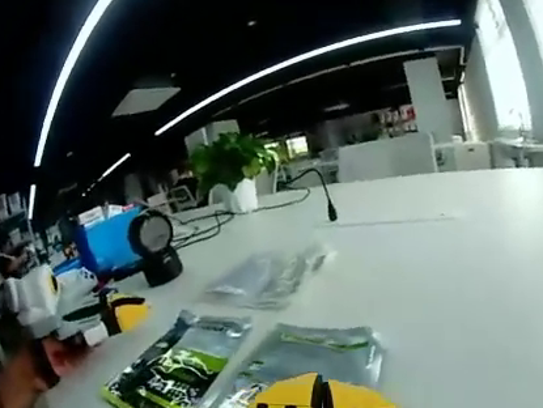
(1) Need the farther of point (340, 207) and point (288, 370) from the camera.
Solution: point (340, 207)
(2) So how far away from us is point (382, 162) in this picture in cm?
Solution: 110.3
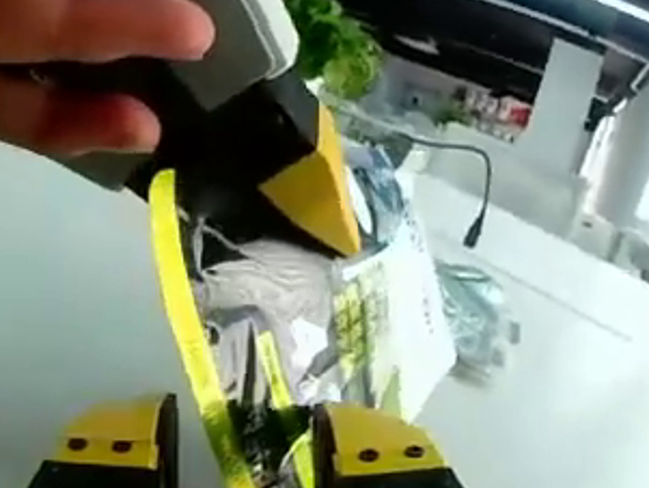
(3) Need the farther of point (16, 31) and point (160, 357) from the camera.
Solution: point (160, 357)
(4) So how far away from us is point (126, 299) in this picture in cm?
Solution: 20.7
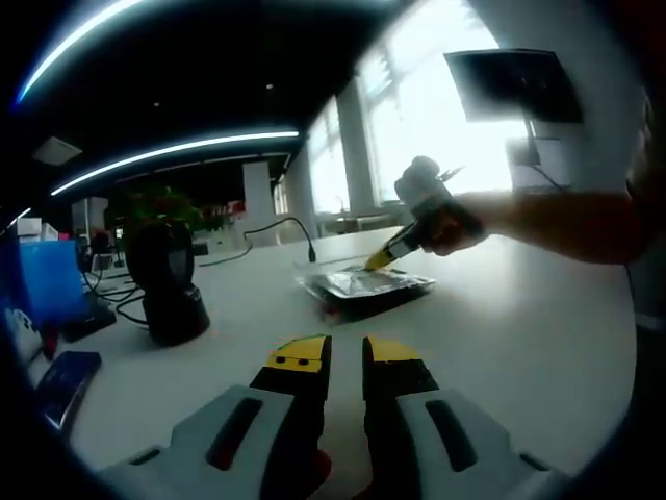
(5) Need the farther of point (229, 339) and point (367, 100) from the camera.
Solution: point (367, 100)
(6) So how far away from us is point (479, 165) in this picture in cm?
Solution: 108.7
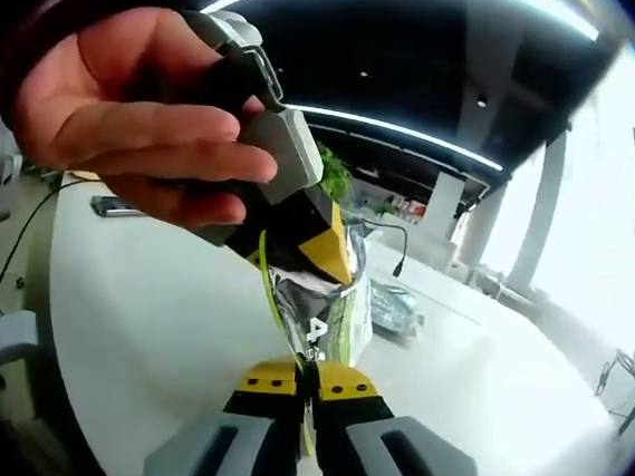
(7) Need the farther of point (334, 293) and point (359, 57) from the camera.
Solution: point (359, 57)
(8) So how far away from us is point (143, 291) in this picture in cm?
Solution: 15.8
